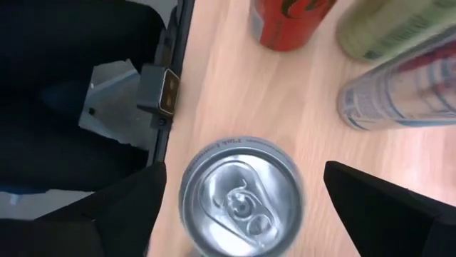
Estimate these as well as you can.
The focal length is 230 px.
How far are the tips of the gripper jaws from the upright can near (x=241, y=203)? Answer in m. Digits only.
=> 0.017
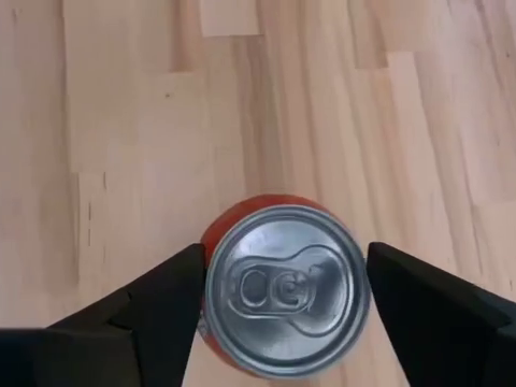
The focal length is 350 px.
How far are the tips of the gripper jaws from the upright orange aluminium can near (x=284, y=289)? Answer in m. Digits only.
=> 0.011
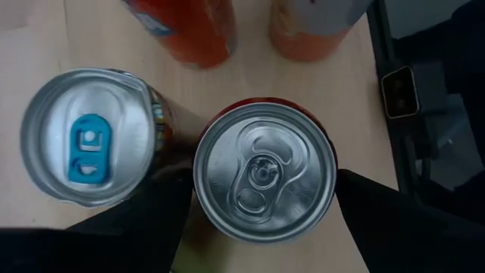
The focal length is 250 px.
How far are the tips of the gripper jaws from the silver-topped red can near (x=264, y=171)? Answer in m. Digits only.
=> 0.016
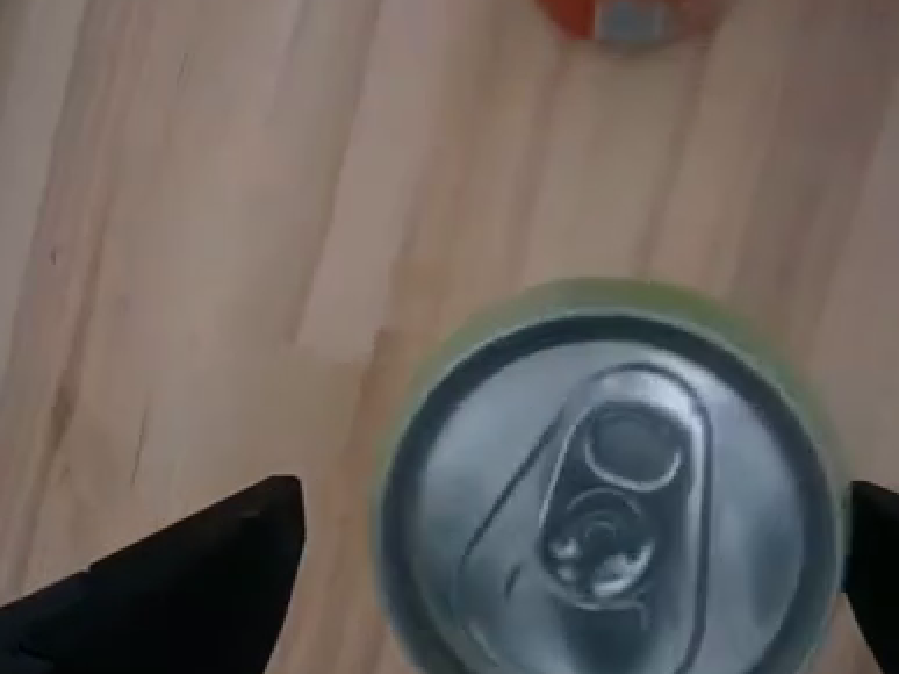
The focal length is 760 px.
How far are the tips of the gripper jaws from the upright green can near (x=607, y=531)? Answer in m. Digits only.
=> 0.025
